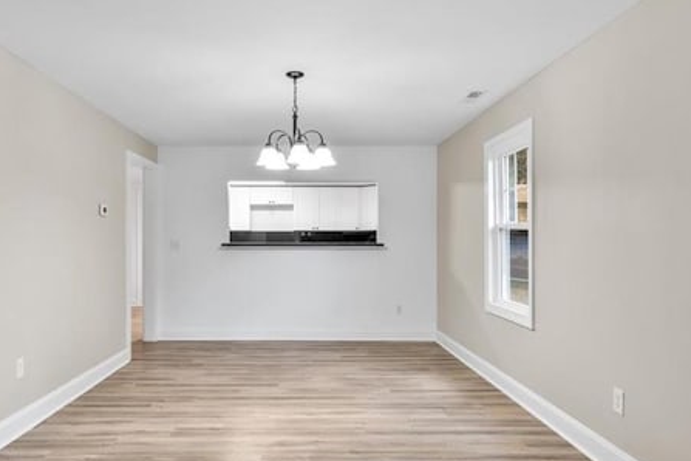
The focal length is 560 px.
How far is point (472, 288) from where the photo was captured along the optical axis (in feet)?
18.4

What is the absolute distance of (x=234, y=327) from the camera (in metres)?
6.67

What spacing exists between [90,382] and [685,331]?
13.5 feet

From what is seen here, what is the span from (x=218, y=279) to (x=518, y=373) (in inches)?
145

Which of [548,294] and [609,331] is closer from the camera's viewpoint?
[609,331]

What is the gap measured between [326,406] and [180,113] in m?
2.81

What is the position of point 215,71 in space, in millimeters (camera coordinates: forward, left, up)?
(3682, 876, 1064)

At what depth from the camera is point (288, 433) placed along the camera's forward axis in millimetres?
3504

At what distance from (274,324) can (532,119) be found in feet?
12.8

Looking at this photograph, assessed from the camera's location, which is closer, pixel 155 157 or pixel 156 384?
pixel 156 384

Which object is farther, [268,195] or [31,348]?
[268,195]

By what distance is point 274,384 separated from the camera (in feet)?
15.4

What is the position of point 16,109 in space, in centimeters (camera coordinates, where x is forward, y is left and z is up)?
(332, 206, 76)

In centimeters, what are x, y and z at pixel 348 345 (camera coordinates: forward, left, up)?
(647, -2, -133)

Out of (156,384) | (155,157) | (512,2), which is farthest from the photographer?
(155,157)

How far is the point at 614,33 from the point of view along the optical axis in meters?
3.07

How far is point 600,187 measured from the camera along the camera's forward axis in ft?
10.7

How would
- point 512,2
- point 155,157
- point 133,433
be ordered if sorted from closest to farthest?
point 512,2 → point 133,433 → point 155,157

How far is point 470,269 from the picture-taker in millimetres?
5638

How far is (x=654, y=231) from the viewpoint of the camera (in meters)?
2.77

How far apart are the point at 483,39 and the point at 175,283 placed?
185 inches

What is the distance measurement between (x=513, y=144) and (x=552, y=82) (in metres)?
0.80

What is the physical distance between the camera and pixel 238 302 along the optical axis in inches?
263
